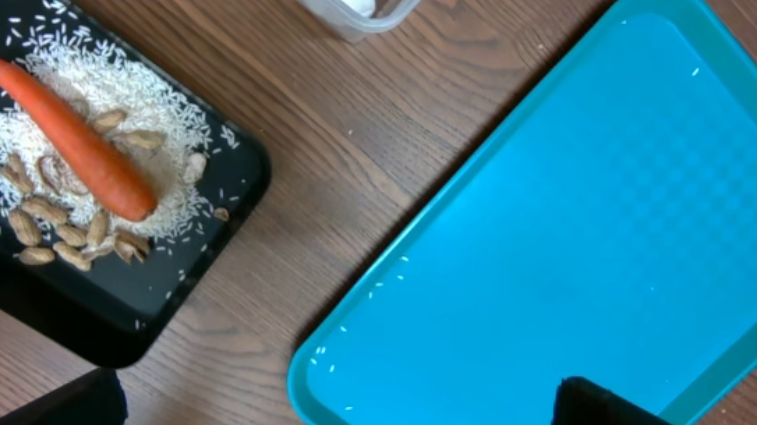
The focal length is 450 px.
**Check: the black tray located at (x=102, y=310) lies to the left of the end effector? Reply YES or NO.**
YES

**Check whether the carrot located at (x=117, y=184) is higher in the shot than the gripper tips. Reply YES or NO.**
YES.

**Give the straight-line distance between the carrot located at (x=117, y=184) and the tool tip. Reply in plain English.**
The separation between the fingertips and the carrot measures 237 mm.

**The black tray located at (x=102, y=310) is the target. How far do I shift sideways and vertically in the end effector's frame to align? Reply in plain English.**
To line the gripper up with the black tray located at (x=102, y=310) in its own frame, it should move 173 mm to the left and 122 mm down.

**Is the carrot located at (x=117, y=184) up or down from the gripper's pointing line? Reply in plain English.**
For pointing at the carrot located at (x=117, y=184), the required vertical shift in the end effector's frame is down.

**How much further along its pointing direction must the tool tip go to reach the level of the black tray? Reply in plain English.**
Only counting the approach direction, the black tray is forward of the fingertip plane by 199 mm.

